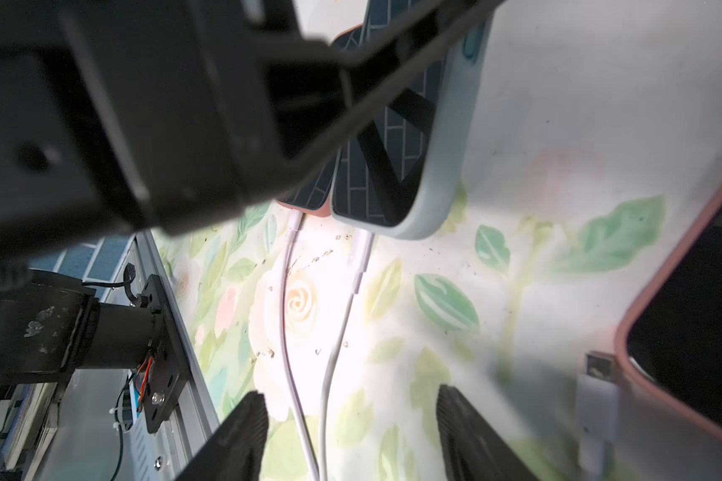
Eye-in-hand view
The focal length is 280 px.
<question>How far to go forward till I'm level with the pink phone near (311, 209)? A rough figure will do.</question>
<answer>Roughly 5in ahead of the tips.</answer>
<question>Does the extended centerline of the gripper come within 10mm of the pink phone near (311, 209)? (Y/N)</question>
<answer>N.</answer>
